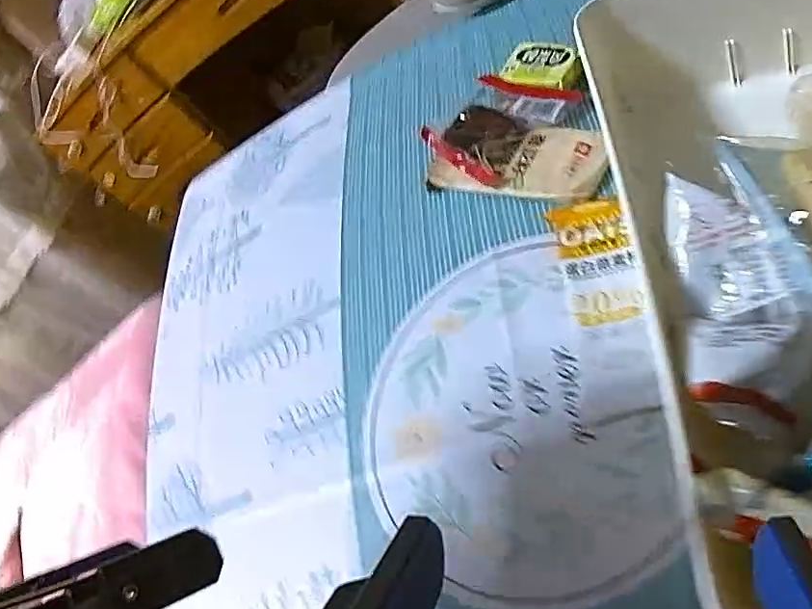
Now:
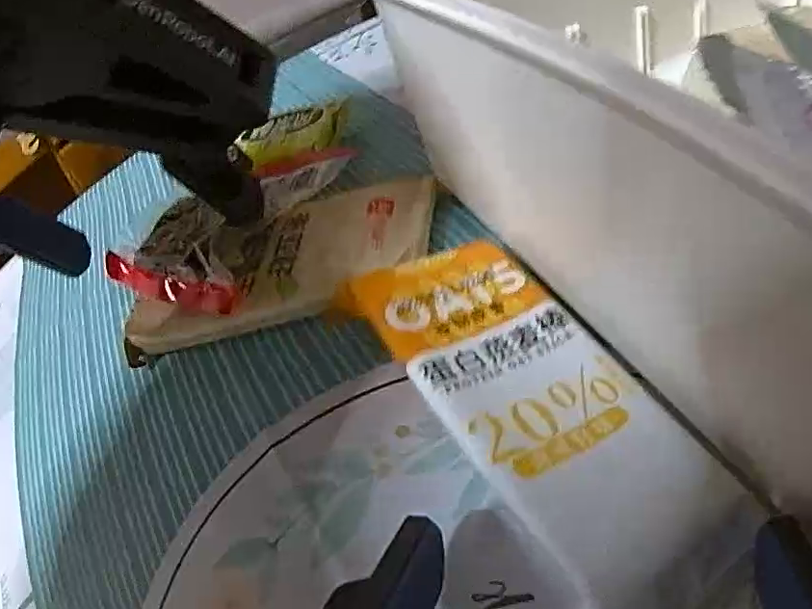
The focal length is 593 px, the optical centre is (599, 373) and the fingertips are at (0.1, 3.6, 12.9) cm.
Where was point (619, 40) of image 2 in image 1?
[768, 51]
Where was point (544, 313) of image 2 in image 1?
[630, 251]
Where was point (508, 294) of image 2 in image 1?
[621, 234]
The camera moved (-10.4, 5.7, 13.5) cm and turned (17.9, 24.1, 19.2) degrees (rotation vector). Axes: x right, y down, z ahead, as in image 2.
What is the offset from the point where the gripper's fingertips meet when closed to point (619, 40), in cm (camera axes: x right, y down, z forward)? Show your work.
Match in image 1: (768, 51)
Lens distortion: too large to triangulate
Depth ≈ 23.6 cm
Right of the camera ≈ 0.9 cm
Down from the camera ≈ -14.9 cm
Offset = (right, down, depth) - fingertips = (0.9, -14.9, 23.6) - (0.1, 3.6, 12.9) = (0.8, -18.5, 10.7) cm
Between the fingers? no
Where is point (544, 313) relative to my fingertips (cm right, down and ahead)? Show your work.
Match in image 1: (630, 251)
Lens distortion: small
Without the rotation = (630, 251) rotated by (-17.9, -24.1, -19.2) degrees = (361, 476)
Disparity in x = 361 - 544 = -183 px
Pixels from centre = 361 - 599 = -238 px
Depth = (focal length · move right - pixels from centre · move ahead) / disparity = (593 · (-10.4) - (-238) · 13.5) / (-183) = (-6167.2 - (-3213)) / (-183) = -2954.2 / (-183) = 16.1 cm
Right of the camera = (x - centre x) · depth / focal length = (544 - 599) · 16.1 / 593 = -1.5 cm
Down from the camera = (y - centre y) · depth / focal length = (313 - 373) · 16.1 / 593 = -1.6 cm
Offset = (right, down, depth) - fingertips = (-1.5, -1.6, 16.1) - (0.1, 3.6, 12.9) = (-1.6, -5.2, 3.2) cm
Between the fingers? no
